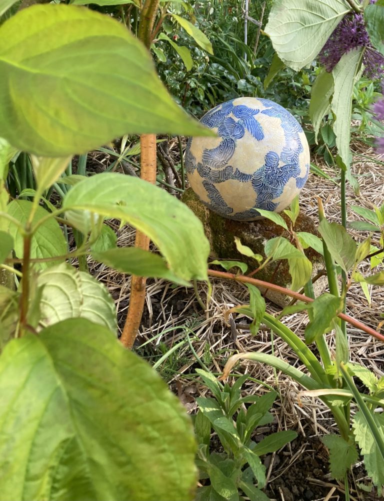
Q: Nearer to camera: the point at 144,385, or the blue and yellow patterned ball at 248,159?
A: the point at 144,385
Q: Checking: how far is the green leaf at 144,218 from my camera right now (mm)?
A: 458 mm
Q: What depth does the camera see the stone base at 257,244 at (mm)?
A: 1187 mm
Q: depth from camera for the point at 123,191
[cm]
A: 47.7 cm
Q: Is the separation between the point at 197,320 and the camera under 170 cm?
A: yes
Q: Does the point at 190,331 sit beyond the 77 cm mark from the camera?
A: yes
